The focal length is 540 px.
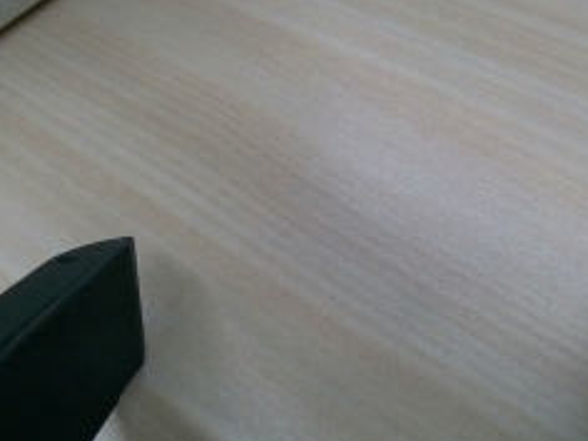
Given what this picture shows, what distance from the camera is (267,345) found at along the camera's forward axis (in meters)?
0.10

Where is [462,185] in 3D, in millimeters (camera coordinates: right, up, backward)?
(36, 7, -111)

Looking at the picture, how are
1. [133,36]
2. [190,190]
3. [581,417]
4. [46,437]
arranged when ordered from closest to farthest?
[46,437]
[581,417]
[190,190]
[133,36]

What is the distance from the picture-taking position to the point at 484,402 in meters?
0.09

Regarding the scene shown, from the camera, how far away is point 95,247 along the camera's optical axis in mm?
81

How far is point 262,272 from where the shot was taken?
10.7 cm

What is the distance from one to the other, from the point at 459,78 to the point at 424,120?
0.049 ft

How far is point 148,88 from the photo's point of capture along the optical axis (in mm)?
129

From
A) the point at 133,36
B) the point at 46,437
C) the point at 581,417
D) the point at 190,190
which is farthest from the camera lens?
the point at 133,36

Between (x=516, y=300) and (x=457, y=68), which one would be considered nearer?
(x=516, y=300)

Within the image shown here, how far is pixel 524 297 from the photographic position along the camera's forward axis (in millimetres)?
100

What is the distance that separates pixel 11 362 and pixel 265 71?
89 millimetres

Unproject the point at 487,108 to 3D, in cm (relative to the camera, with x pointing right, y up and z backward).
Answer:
(4.4, 2.5, -11.9)

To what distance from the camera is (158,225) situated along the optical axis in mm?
114

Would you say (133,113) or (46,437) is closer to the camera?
(46,437)

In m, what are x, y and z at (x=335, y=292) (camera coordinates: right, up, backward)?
(0.008, -0.014, -0.104)

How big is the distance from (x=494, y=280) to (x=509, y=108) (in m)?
0.04

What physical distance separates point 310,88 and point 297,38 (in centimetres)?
1.6

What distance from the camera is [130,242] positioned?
0.274ft

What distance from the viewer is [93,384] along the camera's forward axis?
0.07 meters

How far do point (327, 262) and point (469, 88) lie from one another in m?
0.05

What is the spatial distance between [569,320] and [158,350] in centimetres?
7.7
